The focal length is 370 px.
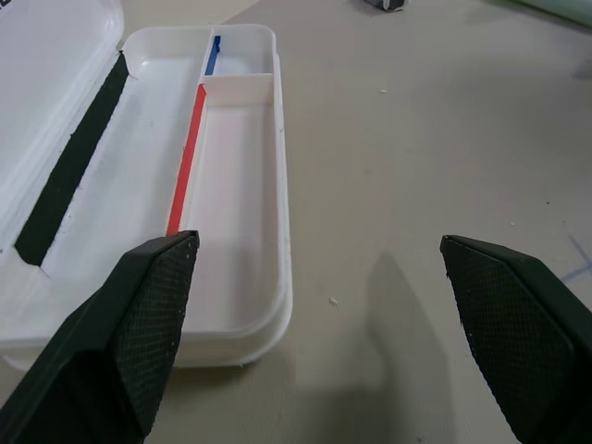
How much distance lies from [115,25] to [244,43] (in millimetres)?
80

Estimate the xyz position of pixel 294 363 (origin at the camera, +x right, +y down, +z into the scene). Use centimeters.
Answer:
(0.0, 4.4, 11.4)

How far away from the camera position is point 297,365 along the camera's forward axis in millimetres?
113

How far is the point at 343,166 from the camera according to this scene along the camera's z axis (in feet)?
0.576

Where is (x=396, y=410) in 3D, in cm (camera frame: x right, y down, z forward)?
(2.9, 5.4, 10.4)

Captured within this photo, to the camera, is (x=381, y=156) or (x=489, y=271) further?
(x=381, y=156)

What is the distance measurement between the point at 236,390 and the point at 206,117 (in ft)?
0.485

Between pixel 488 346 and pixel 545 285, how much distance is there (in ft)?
0.064

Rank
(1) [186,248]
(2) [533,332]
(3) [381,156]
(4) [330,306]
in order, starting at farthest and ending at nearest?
1. (3) [381,156]
2. (4) [330,306]
3. (1) [186,248]
4. (2) [533,332]

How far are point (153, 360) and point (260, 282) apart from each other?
6.5 centimetres

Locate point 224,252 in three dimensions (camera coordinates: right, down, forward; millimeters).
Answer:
(-28, 11, 143)

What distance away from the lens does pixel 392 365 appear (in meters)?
0.113

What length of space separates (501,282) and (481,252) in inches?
0.44

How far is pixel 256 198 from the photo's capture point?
16.2cm

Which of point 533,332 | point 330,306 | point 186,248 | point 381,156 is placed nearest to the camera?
point 533,332

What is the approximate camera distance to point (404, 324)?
122 millimetres

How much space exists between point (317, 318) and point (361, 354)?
0.018m

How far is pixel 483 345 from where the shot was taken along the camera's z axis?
8.1cm

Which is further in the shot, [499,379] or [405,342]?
[405,342]

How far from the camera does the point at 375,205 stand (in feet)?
0.519

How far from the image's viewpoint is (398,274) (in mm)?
135

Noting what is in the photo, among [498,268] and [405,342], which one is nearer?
[498,268]

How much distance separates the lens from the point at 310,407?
0.346 feet
